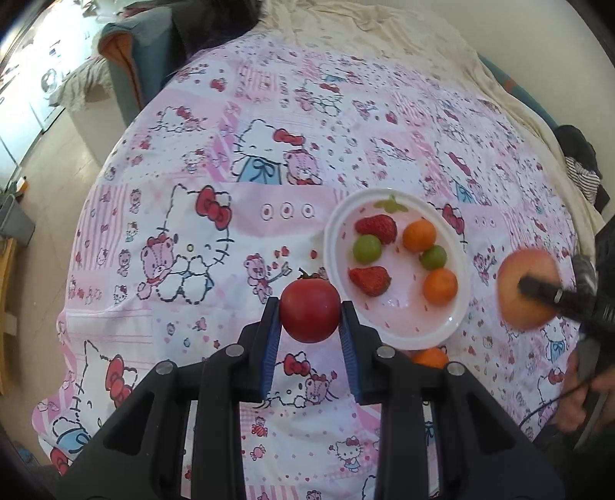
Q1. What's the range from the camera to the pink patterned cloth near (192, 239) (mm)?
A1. 220

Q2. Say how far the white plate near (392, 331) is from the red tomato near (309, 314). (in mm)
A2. 154

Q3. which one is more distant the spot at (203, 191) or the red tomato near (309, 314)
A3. spot at (203, 191)

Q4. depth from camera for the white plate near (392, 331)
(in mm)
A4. 220

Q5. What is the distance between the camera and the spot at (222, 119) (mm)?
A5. 279

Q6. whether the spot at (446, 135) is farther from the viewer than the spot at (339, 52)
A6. no

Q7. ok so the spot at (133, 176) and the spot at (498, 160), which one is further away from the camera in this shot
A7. spot at (498, 160)

